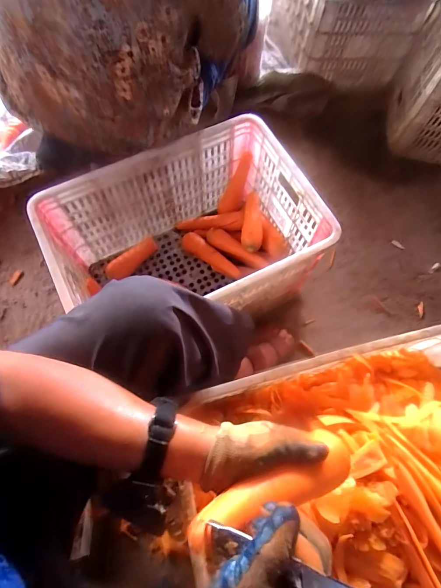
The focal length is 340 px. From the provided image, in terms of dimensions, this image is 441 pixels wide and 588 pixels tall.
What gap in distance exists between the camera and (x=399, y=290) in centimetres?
94.9

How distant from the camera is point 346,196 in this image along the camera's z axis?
1.050m

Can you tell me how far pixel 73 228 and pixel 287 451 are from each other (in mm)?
667

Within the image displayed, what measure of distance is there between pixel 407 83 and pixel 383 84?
0.307 feet

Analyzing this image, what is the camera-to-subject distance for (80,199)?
72.3 centimetres

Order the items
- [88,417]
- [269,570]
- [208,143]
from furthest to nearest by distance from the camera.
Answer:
[208,143] > [88,417] > [269,570]

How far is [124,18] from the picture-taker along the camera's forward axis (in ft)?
1.632

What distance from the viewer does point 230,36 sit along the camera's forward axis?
0.697 m

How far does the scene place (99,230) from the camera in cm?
83.8

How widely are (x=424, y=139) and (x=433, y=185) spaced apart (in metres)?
0.146

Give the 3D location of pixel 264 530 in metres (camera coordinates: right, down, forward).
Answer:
(0.034, 0.182, 0.263)

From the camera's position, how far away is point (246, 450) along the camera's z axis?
0.350 m

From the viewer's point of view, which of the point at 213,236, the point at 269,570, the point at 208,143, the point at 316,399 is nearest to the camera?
the point at 269,570

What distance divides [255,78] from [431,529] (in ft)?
4.191

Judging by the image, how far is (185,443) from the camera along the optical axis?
353 mm

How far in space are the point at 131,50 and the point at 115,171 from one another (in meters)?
0.211

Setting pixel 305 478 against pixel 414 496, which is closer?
pixel 305 478

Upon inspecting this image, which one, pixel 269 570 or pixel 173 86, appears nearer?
pixel 269 570

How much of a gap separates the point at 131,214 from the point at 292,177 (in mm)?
387

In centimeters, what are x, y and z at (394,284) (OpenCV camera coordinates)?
(48.3, -2.7, 95.2)

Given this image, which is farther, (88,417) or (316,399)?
(316,399)

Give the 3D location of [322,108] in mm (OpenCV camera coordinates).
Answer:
(344, -623, 1153)

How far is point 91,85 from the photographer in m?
0.574
